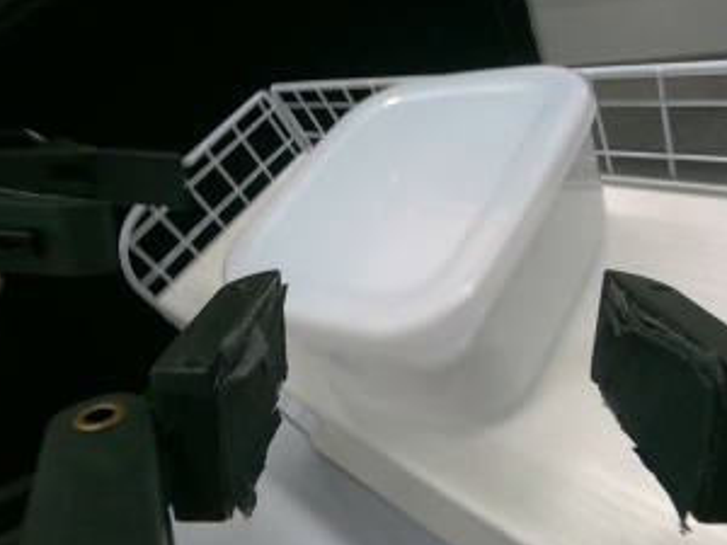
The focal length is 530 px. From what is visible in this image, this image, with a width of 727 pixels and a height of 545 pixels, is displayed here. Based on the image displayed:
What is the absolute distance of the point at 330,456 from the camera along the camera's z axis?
1.428 feet

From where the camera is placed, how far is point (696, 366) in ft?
0.228

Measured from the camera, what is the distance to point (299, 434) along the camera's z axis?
0.482 meters

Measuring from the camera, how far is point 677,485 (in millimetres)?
74

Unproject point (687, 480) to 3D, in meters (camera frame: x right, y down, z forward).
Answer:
(0.046, 0.030, 0.072)

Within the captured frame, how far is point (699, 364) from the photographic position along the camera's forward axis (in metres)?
0.069

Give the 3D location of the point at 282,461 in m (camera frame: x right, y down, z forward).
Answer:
(-0.072, 0.169, 0.473)

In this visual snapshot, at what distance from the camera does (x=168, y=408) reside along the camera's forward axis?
71 mm

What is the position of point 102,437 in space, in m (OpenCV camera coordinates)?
(-0.030, 0.019, 0.063)

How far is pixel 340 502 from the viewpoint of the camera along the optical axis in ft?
1.364

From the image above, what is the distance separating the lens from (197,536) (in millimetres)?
463

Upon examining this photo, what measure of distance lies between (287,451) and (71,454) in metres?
0.442

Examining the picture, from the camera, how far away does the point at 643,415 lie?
83 mm
